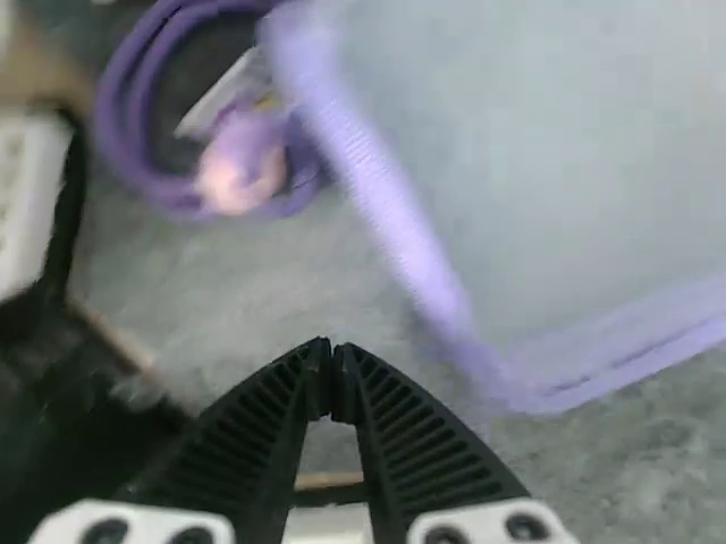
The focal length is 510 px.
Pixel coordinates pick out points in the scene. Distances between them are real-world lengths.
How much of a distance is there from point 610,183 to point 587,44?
1.57 inches

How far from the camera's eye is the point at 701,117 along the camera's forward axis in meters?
0.148

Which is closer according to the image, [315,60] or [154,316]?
[315,60]

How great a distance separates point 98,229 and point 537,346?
0.477 feet

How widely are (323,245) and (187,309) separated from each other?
0.050 meters

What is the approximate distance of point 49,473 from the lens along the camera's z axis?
17.7cm

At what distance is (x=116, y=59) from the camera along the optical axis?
0.489 ft

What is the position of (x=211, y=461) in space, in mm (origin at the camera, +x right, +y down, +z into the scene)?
(-28, 32, 88)

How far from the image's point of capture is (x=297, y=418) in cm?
10.6

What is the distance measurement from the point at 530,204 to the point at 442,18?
5.9cm

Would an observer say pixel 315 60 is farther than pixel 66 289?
No

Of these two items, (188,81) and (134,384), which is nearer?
(188,81)

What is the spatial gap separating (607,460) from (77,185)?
0.194 m

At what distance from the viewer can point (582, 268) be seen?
160 mm

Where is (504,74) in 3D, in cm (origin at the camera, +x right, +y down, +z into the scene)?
(3.7, -5.7, 14.6)

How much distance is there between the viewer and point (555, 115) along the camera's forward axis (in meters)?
0.149

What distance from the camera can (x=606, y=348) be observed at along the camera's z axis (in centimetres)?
16.6

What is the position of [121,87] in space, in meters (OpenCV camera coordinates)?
(-0.075, -0.055, 0.153)

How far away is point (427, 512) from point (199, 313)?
11.3cm

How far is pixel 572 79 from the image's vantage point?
14.6 centimetres

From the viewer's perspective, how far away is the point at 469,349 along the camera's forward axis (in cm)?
16.8
